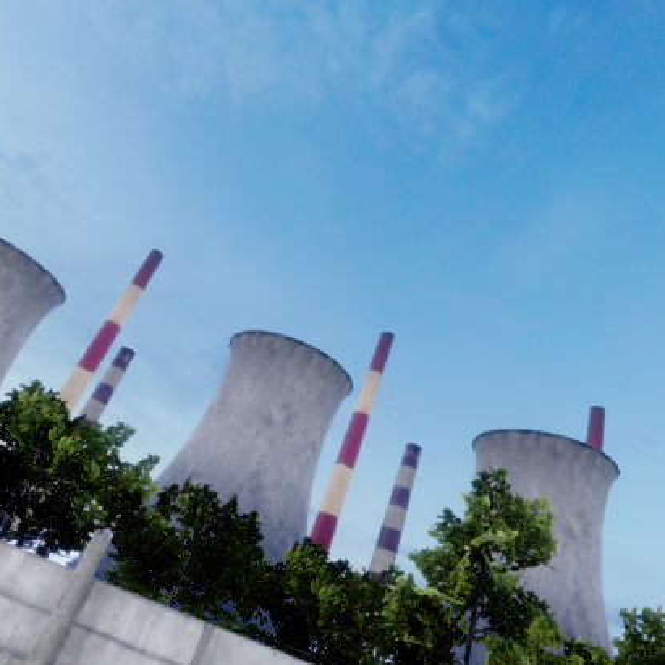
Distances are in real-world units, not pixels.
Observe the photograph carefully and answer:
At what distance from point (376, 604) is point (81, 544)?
10.8 m

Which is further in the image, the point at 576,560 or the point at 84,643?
the point at 576,560

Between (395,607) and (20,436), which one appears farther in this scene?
(20,436)

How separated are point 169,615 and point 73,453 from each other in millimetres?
8187

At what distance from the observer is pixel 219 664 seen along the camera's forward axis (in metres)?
10.8

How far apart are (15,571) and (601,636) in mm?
86063

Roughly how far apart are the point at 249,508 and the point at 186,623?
66026mm

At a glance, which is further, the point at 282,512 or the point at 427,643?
the point at 282,512

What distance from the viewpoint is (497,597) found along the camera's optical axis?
46.9 feet

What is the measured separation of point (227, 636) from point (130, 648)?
2071mm

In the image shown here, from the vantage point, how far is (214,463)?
7717cm

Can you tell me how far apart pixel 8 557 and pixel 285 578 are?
7082 millimetres

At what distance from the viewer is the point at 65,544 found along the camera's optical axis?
17.2 m

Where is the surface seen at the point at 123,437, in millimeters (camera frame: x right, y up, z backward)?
(-8407, -4399, -20430)

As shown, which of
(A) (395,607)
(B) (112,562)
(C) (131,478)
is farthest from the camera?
(B) (112,562)

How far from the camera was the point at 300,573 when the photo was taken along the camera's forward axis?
45.4 feet

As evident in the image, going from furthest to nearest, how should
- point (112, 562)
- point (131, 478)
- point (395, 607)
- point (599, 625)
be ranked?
1. point (599, 625)
2. point (112, 562)
3. point (131, 478)
4. point (395, 607)

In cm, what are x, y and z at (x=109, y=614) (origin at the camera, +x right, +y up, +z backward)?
(-494, -631, -1107)

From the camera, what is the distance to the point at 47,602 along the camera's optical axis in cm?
1105

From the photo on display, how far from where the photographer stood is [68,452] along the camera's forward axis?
16.9 m

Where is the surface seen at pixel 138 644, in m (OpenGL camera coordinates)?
(-4.22, -6.86, -10.85)

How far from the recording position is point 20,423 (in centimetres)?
1694

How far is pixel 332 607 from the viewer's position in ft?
44.7
